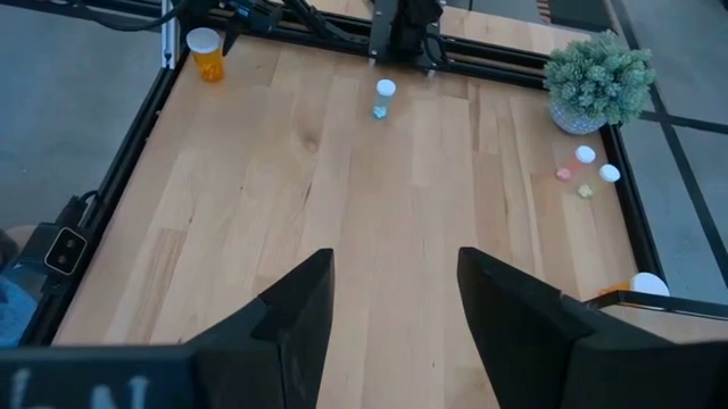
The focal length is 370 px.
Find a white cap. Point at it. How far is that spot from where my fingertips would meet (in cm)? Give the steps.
Where the fingertips would meet: pixel (399, 267), depth ≈ 10.9 cm
White cap: pixel (203, 39), depth ≈ 52.3 cm
Forward = object depth − fingertip depth = 52.3 − 10.9 = 41.4 cm
Right of the fingertips ≈ -24.0 cm
Down from the fingertips ≈ -25.5 cm
Total distance = √(forward² + right² + down²) = √(41.4² + (-24.0)² + (-25.5)²) = 54.2 cm
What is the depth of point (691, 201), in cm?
170.5
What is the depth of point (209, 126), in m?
0.53
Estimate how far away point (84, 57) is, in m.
1.55
